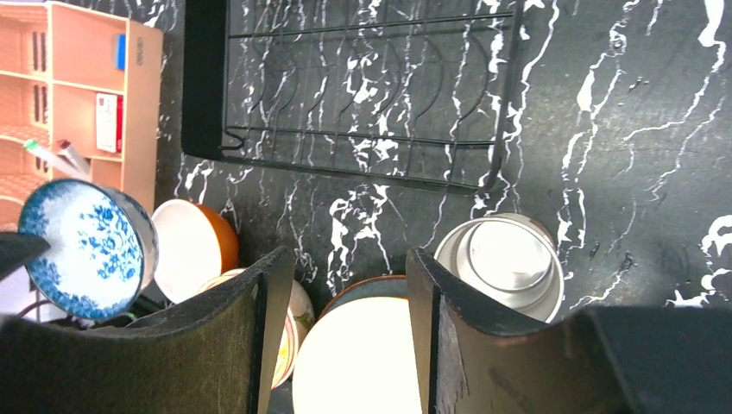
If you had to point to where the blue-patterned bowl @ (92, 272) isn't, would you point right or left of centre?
right
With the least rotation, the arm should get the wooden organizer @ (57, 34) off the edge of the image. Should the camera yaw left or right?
right
